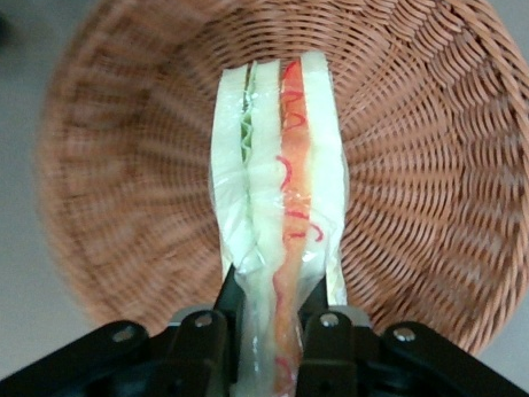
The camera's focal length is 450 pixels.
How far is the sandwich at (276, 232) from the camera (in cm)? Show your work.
Physical size ≈ 4.2 cm
Edge pixels: (220, 237), (345, 227)
Size in pixels = √((345 - 220)² + (237 - 227)²) = 125 px
Distance = focal length × physical size / size in pixels = 450 × 4.2 / 125 = 15.1 cm
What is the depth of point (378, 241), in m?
0.29
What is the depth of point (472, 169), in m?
0.27
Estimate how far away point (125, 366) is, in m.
0.10
